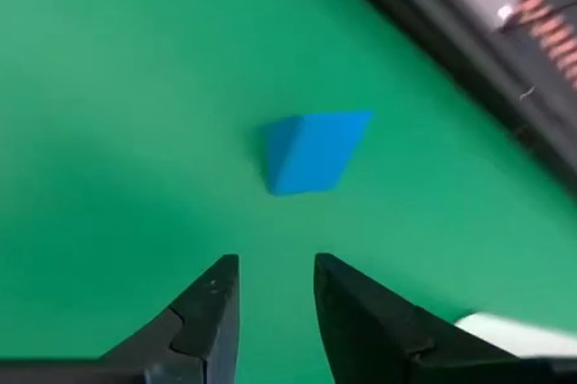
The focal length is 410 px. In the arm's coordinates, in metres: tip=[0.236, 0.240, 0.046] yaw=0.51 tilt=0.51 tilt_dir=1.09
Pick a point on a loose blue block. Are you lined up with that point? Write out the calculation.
Loose blue block: at (315, 153)
Going straight down, the gripper lands at: (209, 244)
Offset right in the image ≈ 0.041 m
Offset up in the image ≈ 0.034 m
Image right, in the arm's axes = (cos(yaw), sin(yaw)) = (cos(0.51), sin(0.51)) = (0.873, 0.488)
Image up, in the arm's axes = (-sin(yaw), cos(yaw)) = (-0.488, 0.873)
Move = offset right × image right + offset up × image up = 0.041 × (0.873, 0.488) + 0.034 × (-0.488, 0.873) = (0.019, 0.050) m
Target = tip + move = (0.236, 0.240) + (0.019, 0.050) = (0.255, 0.290) m
Distance to move = √(0.019² + 0.050²) = 0.053 m
Lined up (within 0.02 m)? 0.053 ≥ 0.02, so no
